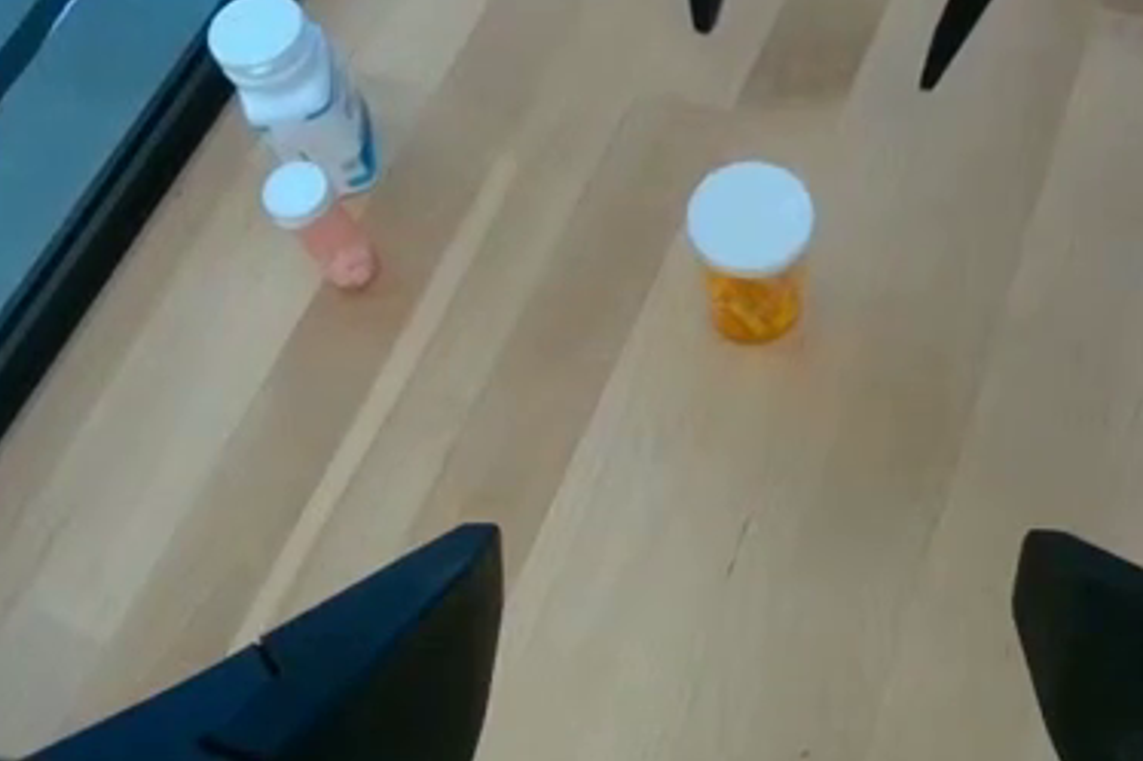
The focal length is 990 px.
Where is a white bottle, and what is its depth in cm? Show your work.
Location: (273, 50)
Edges: (253, 121), (343, 70)
Apparent size = √((343 - 253)² + (121 - 70)²) = 103 px
Physical size ≈ 4.3 cm
Distance = focal length × physical size / apparent size = 990 × 4.3 / 103 = 41.3 cm
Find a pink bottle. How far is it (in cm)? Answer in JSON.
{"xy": [307, 206], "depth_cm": 38.1}
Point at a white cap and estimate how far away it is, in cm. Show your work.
Location: (747, 200)
Edges: (689, 220), (814, 220)
Apparent size = 814 - 689 = 125 px
Physical size ≈ 4.4 cm
Distance = focal length × physical size / apparent size = 990 × 4.4 / 125 = 34.8 cm
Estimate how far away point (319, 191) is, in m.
0.38
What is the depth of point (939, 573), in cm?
36.2
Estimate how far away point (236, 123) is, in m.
0.48
